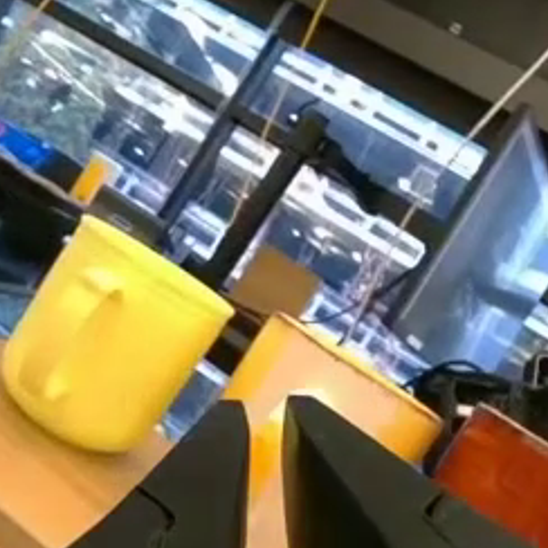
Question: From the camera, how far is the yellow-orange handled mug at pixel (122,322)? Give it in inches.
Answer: about 12.1 inches

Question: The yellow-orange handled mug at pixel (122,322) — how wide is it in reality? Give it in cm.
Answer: about 7.9 centimeters

